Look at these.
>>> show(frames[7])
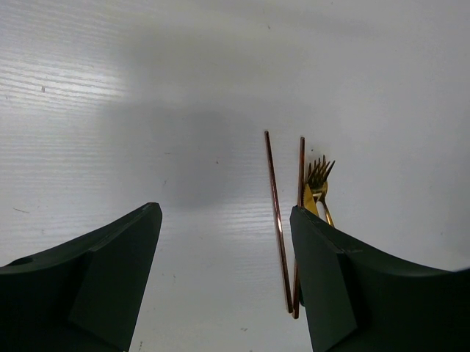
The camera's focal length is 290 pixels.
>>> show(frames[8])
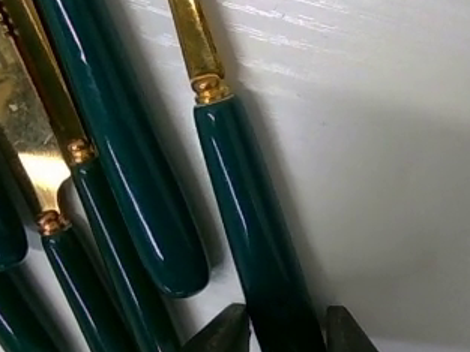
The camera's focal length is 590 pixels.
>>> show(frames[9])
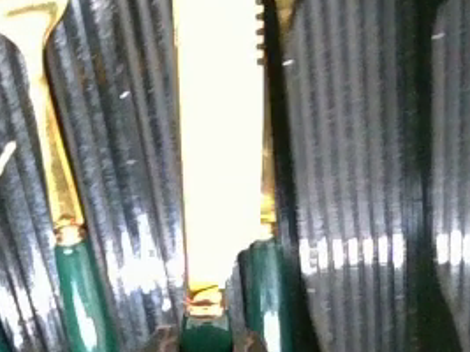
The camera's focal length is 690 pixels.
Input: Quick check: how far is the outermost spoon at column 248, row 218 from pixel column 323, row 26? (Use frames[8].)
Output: 1.7 in
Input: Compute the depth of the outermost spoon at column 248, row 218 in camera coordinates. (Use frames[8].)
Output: 5.1 in
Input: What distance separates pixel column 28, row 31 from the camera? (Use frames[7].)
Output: 7.8 in
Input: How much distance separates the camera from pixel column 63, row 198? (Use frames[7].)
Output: 9.3 in
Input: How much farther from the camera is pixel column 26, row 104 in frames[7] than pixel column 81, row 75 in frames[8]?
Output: 3.2 in
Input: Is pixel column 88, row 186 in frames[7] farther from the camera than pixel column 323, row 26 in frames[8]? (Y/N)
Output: Y
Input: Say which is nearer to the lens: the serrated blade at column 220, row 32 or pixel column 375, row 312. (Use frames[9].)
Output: the serrated blade at column 220, row 32
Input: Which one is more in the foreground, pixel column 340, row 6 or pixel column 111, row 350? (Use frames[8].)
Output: pixel column 340, row 6
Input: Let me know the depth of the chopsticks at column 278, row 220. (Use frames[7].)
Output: 12.2 in
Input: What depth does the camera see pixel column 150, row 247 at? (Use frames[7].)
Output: 5.3 in
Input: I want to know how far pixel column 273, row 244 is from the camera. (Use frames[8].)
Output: 5.2 in
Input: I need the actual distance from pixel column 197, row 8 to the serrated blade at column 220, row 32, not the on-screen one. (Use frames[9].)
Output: 0.2 in
